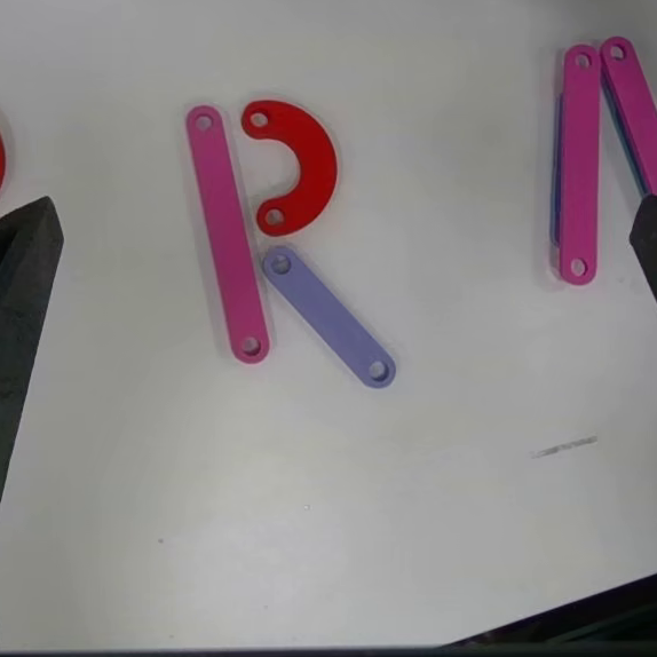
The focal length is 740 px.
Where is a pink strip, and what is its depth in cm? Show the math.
Location: (205, 118)
Edges: (202, 105), (253, 362)
Span in the image = sqrt((253 - 202)^2 + (362 - 105)^2) = 262 px
Physical span ≈ 13.0 cm
Distance from the camera = focal length * physical span / span in the image = 740 * 13.0 / 262 = 36.7 cm
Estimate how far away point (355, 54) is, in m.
0.391
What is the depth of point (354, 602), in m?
0.351
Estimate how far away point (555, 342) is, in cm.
38.5
